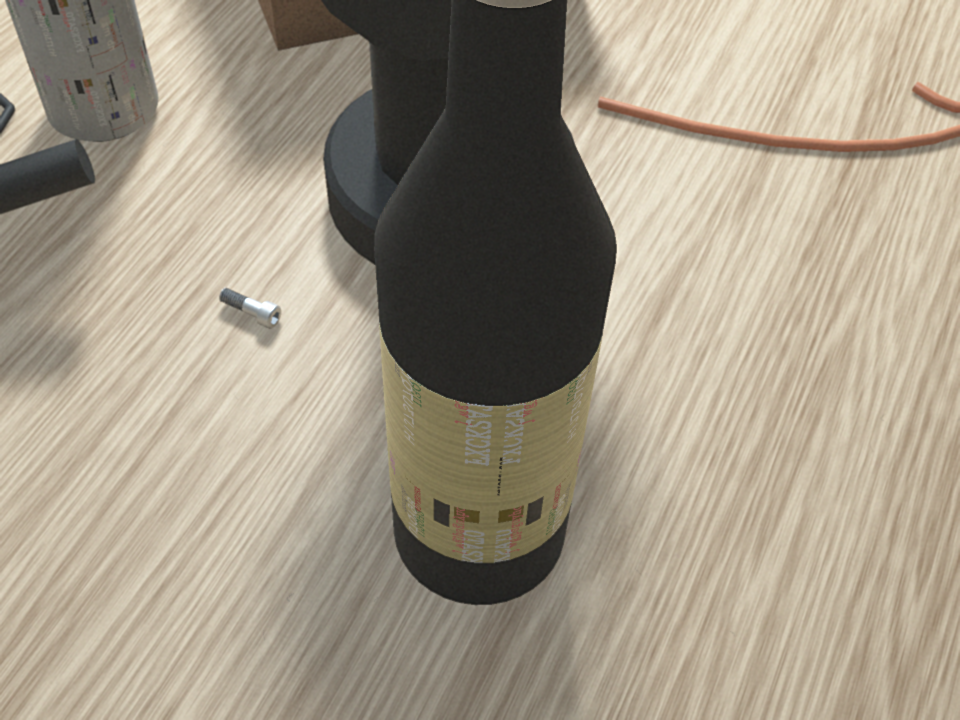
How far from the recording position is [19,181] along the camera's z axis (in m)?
0.536

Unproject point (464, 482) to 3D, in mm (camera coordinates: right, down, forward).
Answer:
(-5, 43, 408)

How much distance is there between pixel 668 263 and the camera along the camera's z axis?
60.6 centimetres

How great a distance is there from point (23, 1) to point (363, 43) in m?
0.206

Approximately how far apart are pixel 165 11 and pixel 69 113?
12.8 cm

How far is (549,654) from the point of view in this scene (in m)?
0.477

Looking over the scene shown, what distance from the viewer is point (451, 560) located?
0.460 meters

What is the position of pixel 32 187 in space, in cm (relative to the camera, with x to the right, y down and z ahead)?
(-20.8, -8.0, 53.7)

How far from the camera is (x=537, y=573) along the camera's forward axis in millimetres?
483

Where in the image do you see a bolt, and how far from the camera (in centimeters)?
(252, 307), 56.8 centimeters

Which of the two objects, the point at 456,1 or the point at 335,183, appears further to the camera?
the point at 335,183

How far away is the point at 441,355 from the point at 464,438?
0.141ft

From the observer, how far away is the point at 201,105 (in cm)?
66.8

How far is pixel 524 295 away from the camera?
0.333 metres

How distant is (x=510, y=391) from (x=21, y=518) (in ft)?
0.861

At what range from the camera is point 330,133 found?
0.610 m

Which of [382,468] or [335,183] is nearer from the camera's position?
[382,468]

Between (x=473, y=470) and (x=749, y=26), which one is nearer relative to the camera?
(x=473, y=470)
